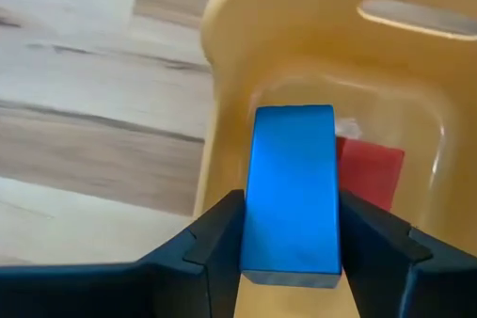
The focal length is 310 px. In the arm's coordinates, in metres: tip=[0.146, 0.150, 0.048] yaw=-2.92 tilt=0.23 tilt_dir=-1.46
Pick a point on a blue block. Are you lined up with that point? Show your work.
Blue block: at (290, 247)
Where the gripper would land: (292, 201)
Error right in the image ≈ -0.004 m
Error up in the image ≈ -0.007 m
Image right, in the arm's axes = (cos(yaw), sin(yaw)) = (cos(-2.92), sin(-2.92)) = (-0.976, -0.220)
Image up, in the arm's axes = (-sin(yaw), cos(yaw)) = (0.220, -0.976)
Move = error right * image right + error up * image up = -0.004 * (-0.976, -0.220) + (-0.007) * (0.220, -0.976) = (0.002, 0.008) m
New position = tip + move = (0.146, 0.150) + (0.002, 0.008) = (0.148, 0.158) m
Distance to move = sqrt(0.002^2 + 0.008^2) = 0.008 m
Lined up (within 0.02 m)? 0.008 < 0.02, so yes
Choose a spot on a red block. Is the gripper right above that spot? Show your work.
Red block: at (369, 162)
Where the gripper would land: (292, 201)
Error right in the image ≈ 0.039 m
Error up in the image ≈ 0.009 m
Image right, in the arm's axes = (cos(yaw), sin(yaw)) = (cos(-2.92), sin(-2.92)) = (-0.976, -0.220)
Image up, in the arm's axes = (-sin(yaw), cos(yaw)) = (0.220, -0.976)
Move = error right * image right + error up * image up = 0.039 * (-0.976, -0.220) + 0.009 * (0.220, -0.976) = (-0.036, -0.017) m
New position = tip + move = (0.146, 0.150) + (-0.036, -0.017) = (0.110, 0.133) m
Distance to move = sqrt((-0.036)^2 + (-0.017)^2) = 0.040 m
Lined up (within 0.02 m)? 0.040 >= 0.02, so no
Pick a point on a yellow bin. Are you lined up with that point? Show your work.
Yellow bin: at (425, 54)
Where the gripper would land: (292, 201)
Error right in the image ≈ 0.059 m
Error up in the image ≈ 0.055 m
Image right, in the arm's axes = (cos(yaw), sin(yaw)) = (cos(-2.92), sin(-2.92)) = (-0.976, -0.220)
Image up, in the arm's axes = (-sin(yaw), cos(yaw)) = (0.220, -0.976)
Move = error right * image right + error up * image up = 0.059 * (-0.976, -0.220) + 0.055 * (0.220, -0.976) = (-0.045, -0.067) m
New position = tip + move = (0.146, 0.150) + (-0.045, -0.067) = (0.101, 0.083) m
Distance to move = sqrt((-0.045)^2 + (-0.067)^2) = 0.081 m
Lined up (within 0.02 m)? 0.081 >= 0.02, so no
